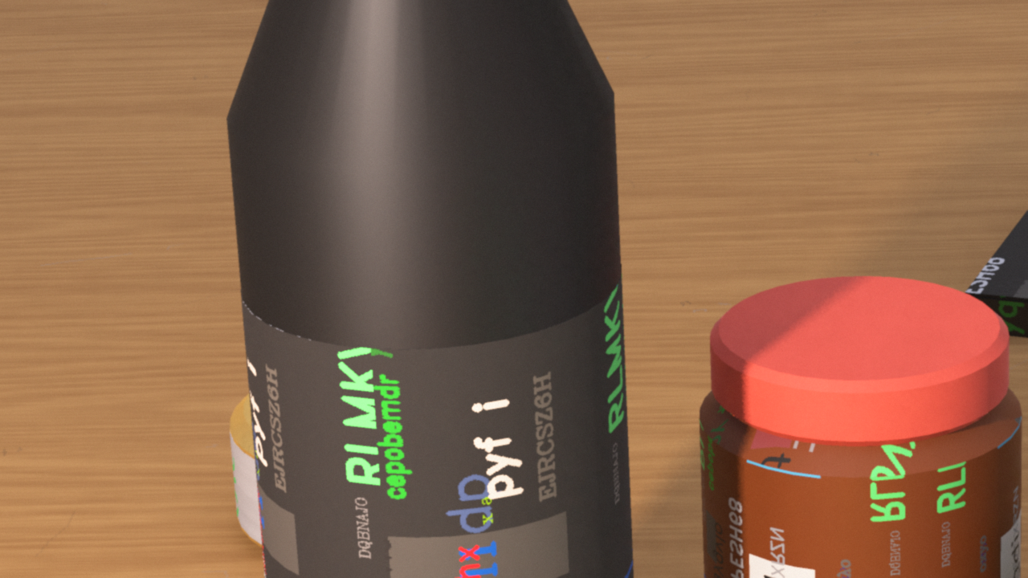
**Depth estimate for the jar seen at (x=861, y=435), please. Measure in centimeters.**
68.5 centimeters

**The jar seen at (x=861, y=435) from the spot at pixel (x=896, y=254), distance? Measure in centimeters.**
39.5 centimeters

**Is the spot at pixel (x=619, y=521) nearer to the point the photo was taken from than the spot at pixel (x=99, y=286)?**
Yes

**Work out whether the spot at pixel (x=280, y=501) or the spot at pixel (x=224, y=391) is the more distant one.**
The spot at pixel (x=224, y=391)

